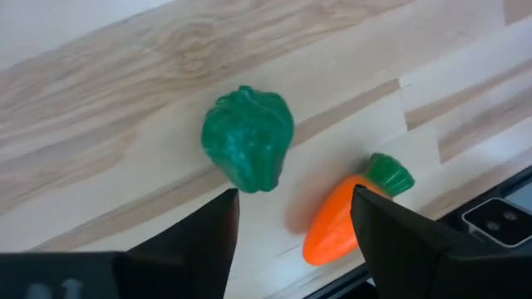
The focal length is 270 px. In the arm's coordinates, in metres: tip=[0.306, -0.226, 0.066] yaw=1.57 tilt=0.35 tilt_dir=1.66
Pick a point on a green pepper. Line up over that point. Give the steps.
Green pepper: at (247, 138)
Going straight down, the gripper lands at: (267, 171)
Gap right in the image ~ -0.011 m
Gap up in the image ~ 0.019 m
Image right, in the arm's axes = (cos(yaw), sin(yaw)) = (cos(1.57), sin(1.57)) = (0.001, 1.000)
Image up, in the arm's axes = (-sin(yaw), cos(yaw)) = (-1.000, 0.001)
Move = gap right * image right + gap up * image up = -0.011 * (0.001, 1.000) + 0.019 * (-1.000, 0.001) = (-0.019, -0.011) m
Target = tip + move = (0.306, -0.226) + (-0.019, -0.011) = (0.287, -0.237) m
Distance to move = sqrt((-0.019)**2 + (-0.011)**2) = 0.022 m
Lined up already (within 0.02 m)? 0.022 >= 0.02, so no
